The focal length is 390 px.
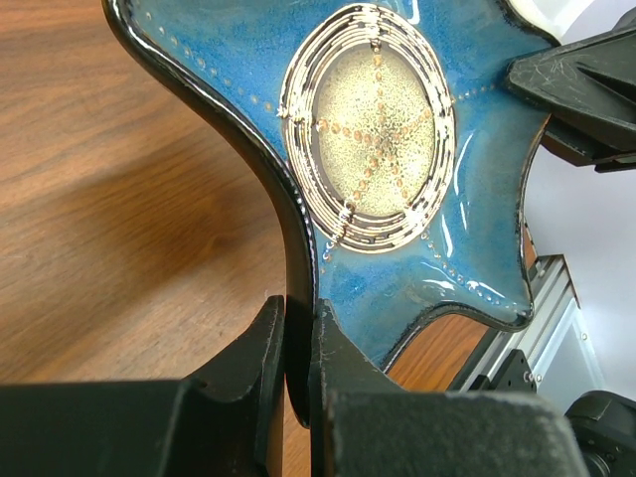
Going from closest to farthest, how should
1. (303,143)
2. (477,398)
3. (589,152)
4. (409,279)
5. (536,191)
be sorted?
1. (477,398)
2. (303,143)
3. (409,279)
4. (589,152)
5. (536,191)

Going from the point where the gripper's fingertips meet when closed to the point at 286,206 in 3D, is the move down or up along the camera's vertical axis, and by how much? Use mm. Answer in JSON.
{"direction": "up", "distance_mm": 35}

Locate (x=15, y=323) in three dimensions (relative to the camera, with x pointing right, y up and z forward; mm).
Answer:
(-159, -42, 196)

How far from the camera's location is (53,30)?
218 millimetres

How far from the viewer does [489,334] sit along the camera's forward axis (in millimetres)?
465

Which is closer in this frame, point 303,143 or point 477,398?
point 477,398

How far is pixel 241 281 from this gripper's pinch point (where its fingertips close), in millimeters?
136

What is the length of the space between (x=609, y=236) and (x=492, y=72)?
46.3 centimetres

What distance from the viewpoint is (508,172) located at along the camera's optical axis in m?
0.196

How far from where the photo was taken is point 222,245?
268 mm

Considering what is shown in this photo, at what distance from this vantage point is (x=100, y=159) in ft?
0.745

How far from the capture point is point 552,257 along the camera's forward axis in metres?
0.602

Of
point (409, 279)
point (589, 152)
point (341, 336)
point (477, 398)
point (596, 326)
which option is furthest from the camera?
point (596, 326)

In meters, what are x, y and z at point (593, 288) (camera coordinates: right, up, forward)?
(0.411, -0.072, 0.584)

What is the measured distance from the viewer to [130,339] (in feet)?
0.749

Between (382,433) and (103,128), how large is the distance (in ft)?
0.837

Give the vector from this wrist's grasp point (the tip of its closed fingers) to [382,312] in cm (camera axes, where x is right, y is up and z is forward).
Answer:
(3.2, -0.4, 0.9)

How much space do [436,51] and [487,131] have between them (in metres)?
0.049

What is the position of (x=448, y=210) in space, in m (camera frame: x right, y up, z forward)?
(0.063, 0.016, 0.196)

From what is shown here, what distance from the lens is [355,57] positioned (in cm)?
15.9

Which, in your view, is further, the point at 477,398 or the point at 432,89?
the point at 432,89

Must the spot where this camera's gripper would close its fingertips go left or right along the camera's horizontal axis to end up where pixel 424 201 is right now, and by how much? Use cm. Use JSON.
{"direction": "right", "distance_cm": 5.7}

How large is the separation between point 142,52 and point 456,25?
5.95 inches

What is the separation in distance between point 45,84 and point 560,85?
10.84 inches

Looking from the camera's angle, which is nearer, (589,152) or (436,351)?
(589,152)

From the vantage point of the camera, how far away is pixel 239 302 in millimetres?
272
